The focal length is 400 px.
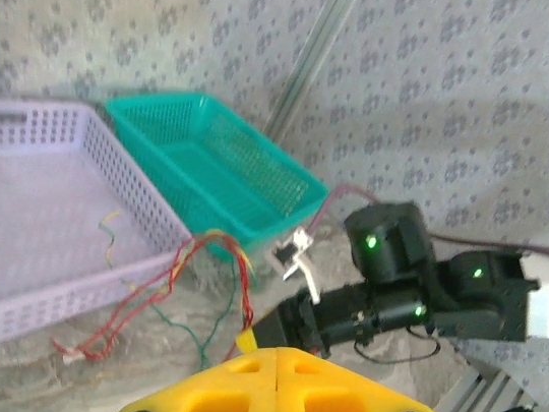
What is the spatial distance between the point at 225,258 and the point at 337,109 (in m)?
0.483

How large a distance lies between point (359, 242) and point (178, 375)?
0.266 meters

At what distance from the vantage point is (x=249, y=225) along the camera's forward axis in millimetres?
726

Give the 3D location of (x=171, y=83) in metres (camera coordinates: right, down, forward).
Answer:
(-0.198, -0.233, 0.770)

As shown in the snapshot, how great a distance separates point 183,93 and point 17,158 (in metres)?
0.312

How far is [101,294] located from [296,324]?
0.736 feet

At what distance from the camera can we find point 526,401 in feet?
2.284

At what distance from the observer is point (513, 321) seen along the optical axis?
1.086 feet

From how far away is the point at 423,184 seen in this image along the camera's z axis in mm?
808

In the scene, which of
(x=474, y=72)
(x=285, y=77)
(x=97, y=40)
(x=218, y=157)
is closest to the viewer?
(x=97, y=40)

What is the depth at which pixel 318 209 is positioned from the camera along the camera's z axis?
71.2 centimetres

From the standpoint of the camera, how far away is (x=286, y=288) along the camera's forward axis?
64.6 cm

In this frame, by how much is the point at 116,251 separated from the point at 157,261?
0.332 ft

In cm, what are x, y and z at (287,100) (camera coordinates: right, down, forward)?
(3.1, -25.9, 99.2)

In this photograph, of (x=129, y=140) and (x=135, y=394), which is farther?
(x=129, y=140)

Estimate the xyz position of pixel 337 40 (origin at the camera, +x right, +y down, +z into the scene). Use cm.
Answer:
(13.9, -37.0, 90.4)

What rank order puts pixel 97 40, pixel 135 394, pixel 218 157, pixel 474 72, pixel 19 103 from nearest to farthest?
pixel 135 394 → pixel 19 103 → pixel 97 40 → pixel 474 72 → pixel 218 157

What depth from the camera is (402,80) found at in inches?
32.04

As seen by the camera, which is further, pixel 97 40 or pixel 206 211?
pixel 97 40

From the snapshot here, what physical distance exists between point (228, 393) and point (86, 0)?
664 mm

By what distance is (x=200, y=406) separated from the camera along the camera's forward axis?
70mm

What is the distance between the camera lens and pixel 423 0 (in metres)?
0.768

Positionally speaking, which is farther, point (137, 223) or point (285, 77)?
point (285, 77)
